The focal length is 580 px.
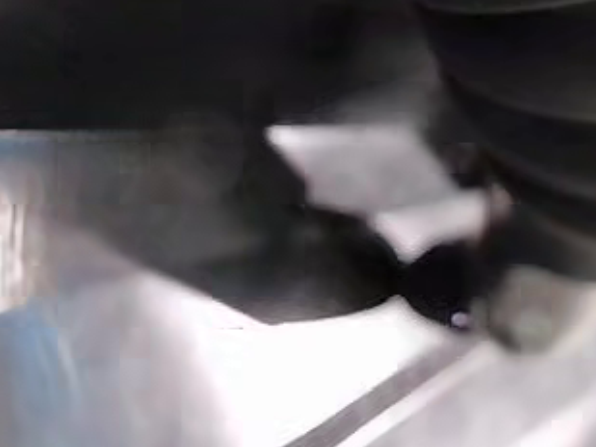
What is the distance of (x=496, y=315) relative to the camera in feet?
0.357

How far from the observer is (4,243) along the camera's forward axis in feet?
0.248

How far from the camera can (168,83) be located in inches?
3.29

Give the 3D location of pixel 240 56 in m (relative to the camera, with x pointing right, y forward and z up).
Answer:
(-0.008, 0.083, 0.022)

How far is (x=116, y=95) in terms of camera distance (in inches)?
3.20

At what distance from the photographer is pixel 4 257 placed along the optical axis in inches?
2.96

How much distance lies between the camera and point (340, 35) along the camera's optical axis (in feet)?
0.280

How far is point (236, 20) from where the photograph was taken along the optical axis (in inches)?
2.87

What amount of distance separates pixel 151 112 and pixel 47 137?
0.64 inches

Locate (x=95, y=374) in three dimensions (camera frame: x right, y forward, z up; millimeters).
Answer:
(-30, 82, -23)

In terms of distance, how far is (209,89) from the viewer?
0.090 metres

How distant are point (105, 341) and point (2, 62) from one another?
41 mm

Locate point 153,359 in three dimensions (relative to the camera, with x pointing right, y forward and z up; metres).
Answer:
(-0.023, 0.090, -0.022)

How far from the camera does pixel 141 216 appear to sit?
0.305 ft
